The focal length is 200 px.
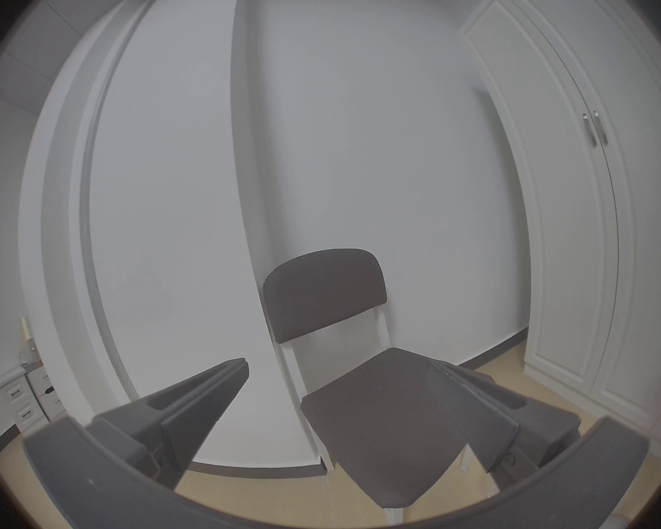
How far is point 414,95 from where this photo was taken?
0.71m

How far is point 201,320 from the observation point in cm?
44.9

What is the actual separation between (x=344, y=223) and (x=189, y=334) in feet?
2.08

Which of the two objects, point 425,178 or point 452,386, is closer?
point 452,386

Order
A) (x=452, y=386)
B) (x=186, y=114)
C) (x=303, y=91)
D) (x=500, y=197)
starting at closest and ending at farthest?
1. (x=452, y=386)
2. (x=186, y=114)
3. (x=303, y=91)
4. (x=500, y=197)

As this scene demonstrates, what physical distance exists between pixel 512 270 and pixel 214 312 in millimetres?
1376

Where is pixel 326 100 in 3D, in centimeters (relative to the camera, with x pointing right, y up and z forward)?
(-2.1, 70.4, 68.8)

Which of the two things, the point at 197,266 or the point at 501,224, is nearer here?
the point at 197,266

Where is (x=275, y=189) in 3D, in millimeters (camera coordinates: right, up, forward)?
(-212, 285, 707)

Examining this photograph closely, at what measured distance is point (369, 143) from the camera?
72.2 cm

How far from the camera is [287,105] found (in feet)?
2.22

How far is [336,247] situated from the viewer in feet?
2.45

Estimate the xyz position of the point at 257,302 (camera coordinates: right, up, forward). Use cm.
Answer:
(-17.8, -9.2, 45.6)

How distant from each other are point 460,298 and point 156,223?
3.922 feet

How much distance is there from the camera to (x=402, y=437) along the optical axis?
0.28 metres

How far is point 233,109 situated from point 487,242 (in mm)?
1176

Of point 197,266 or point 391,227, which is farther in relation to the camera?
point 391,227

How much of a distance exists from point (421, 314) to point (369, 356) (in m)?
0.29

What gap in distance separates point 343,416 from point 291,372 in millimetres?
179

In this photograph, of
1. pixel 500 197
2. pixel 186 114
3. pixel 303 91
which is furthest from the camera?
pixel 500 197

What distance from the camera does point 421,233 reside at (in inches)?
30.48

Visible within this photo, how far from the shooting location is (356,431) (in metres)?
0.33

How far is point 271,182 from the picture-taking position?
70.3cm
